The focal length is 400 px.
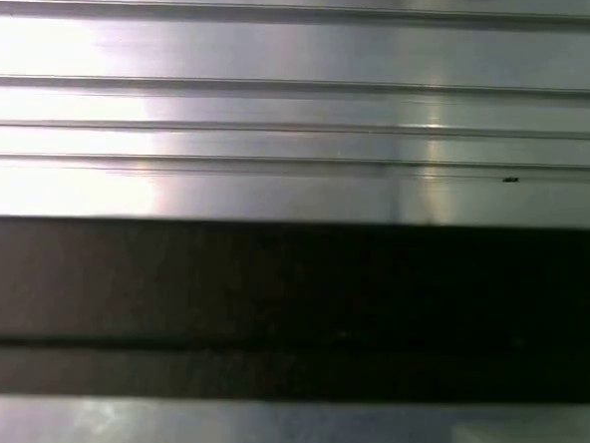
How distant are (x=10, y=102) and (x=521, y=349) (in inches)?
11.43

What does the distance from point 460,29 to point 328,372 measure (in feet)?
0.62

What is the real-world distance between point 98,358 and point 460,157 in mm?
209

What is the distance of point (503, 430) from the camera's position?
176mm

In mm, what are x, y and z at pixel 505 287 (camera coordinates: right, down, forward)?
(110, 35, 205)

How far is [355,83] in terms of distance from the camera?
0.670 feet

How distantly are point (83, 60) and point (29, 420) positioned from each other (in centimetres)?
17.3

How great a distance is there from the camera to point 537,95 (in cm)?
20.7

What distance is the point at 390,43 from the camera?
206 millimetres

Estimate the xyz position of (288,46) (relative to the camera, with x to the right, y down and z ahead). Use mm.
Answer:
(-3, -91, 204)

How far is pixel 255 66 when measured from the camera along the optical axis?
20.4cm

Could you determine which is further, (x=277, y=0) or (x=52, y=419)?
(x=277, y=0)

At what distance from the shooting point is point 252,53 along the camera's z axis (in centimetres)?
20.4

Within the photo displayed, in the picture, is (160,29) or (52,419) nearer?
(52,419)

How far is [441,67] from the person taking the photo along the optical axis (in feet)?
0.68

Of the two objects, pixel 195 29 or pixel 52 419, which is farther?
pixel 195 29

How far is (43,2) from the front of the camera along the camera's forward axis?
0.20m
